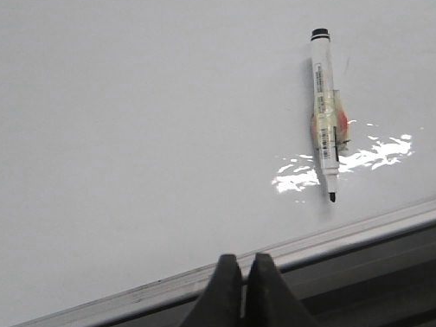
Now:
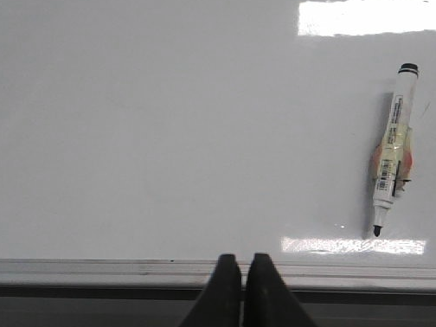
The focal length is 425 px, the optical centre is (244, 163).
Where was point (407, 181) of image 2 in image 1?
[348, 141]
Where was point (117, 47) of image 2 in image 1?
[37, 95]
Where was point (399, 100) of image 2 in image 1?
[318, 69]
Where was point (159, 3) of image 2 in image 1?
[63, 38]
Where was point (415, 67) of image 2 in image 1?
[325, 31]
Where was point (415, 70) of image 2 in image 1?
[326, 34]
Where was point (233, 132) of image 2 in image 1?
[176, 145]
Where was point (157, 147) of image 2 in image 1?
[109, 181]
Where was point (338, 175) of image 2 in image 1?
[285, 153]
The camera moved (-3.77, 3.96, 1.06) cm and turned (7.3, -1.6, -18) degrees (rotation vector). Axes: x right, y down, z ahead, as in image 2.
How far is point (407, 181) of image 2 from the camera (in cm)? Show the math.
In image 1: (348, 141)
Lens distortion: small
With the camera's turn undone = (348, 141) rotated by (-7.3, 1.6, 18) degrees = (354, 230)
Parallax in x = 354 − 407 = -53 px
Pixels from centre = 354 − 244 = 110 px
Depth = (focal length × move right − pixels from centre × move ahead) ÷ parallax = (425 × (-3.77) − 110 × 1.06) ÷ (-53) = (-1602.25 − 116.6) ÷ (-53) = -1718.85 ÷ (-53) = 32.4 cm
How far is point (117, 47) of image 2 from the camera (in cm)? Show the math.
In image 1: (37, 95)
Lens distortion: small
With the camera's turn undone = (37, 95) rotated by (-7.3, 1.6, 18) degrees = (77, 93)
Parallax in y = 93 − 47 = 46 px
Pixels from centre = 93 − 163 = -70 px
Depth = (focal length × move down − pixels from centre × move ahead) ÷ parallax = (425 × 3.96 − (-70) × 1.06) ÷ 46 = (1683 − (-74.2)) ÷ 46 = 1757.2 ÷ 46 = 38.2 cm
